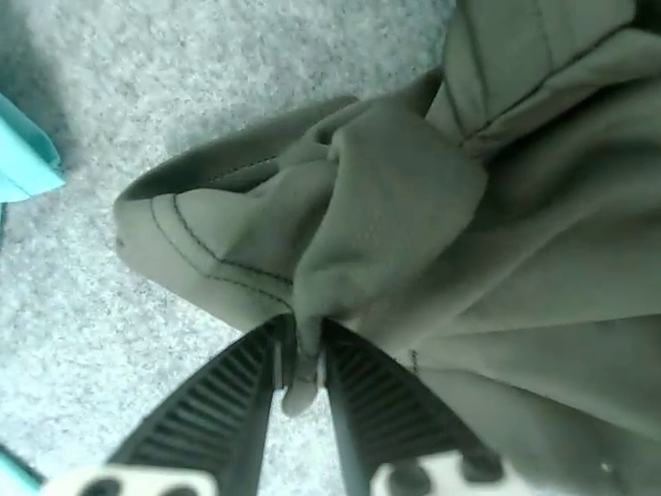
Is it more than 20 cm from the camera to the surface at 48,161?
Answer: Nope
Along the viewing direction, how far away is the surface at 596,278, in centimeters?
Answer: 13.6 cm
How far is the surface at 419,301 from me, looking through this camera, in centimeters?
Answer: 13.8 cm
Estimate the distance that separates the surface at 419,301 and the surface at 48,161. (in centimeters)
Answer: 10.5 cm
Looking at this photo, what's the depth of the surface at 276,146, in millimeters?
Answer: 127 mm
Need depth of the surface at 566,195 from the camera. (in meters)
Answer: 0.132 m
